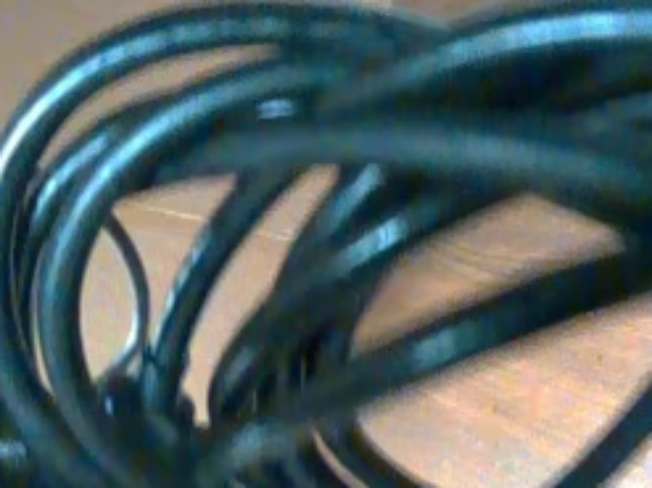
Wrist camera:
estimated depth of point x=347, y=188 = 9.3 centimeters
camera range to point x=96, y=164 = 10.2 centimeters
point x=178, y=457 camera depth = 13.0 centimeters
more remote of point x=6, y=275 and point x=553, y=370 = Point x=553, y=370
point x=275, y=328 observed depth = 10.1 centimeters
distance from camera to point x=587, y=415 = 52.6 centimeters
